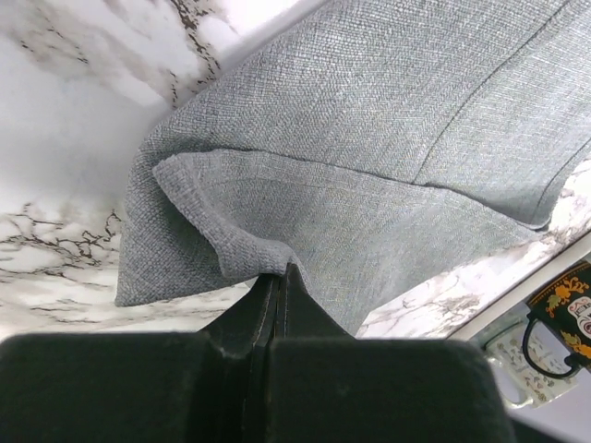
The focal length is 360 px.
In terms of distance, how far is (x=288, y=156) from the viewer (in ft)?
0.46

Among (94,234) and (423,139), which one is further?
(423,139)

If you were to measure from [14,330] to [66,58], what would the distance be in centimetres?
12.0

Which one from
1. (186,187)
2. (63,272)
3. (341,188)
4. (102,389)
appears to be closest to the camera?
(102,389)

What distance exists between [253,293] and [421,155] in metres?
0.11

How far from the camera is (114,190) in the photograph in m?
0.12

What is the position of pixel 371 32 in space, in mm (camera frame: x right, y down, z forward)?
(24, -64, 118)

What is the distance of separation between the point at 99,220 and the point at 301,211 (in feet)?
0.27

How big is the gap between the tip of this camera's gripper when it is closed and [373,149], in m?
0.07

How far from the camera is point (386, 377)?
0.03 metres

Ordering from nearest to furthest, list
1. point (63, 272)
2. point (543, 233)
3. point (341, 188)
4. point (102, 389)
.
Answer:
1. point (102, 389)
2. point (63, 272)
3. point (341, 188)
4. point (543, 233)

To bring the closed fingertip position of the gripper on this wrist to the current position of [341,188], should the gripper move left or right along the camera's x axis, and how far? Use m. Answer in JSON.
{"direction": "right", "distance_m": 0.026}

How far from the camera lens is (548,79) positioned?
0.577 feet

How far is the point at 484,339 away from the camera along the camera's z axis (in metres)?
0.62

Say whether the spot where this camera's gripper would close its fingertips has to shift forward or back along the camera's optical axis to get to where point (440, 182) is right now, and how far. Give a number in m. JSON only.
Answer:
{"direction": "forward", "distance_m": 0.048}

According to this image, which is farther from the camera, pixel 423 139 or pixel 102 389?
pixel 423 139

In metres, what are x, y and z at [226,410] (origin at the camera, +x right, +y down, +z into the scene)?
(-0.011, 0.027, 0.053)

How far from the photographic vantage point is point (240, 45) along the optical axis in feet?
0.35

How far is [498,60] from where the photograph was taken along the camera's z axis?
0.15 m

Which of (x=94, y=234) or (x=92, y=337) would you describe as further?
(x=94, y=234)

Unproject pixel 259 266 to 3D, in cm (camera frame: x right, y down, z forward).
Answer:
(-1.4, 1.5, 13.1)

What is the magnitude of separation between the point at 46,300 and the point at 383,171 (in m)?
0.15

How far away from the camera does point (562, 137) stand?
0.22m

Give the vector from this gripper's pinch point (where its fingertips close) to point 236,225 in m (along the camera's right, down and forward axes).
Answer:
(-0.019, -0.019, 0.001)

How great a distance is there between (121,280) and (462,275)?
30.7 cm

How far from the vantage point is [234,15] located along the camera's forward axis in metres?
0.10

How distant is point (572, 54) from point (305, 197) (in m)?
0.14
